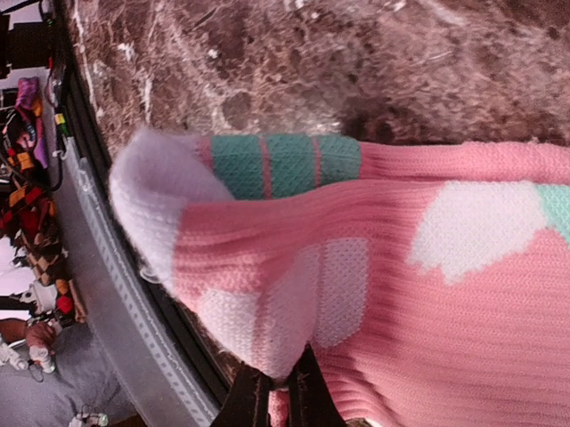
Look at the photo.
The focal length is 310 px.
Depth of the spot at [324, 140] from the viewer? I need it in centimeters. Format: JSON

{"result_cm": 7.6}

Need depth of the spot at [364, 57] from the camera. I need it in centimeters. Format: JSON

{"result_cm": 7.9}

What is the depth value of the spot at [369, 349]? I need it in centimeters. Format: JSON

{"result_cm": 7.9}

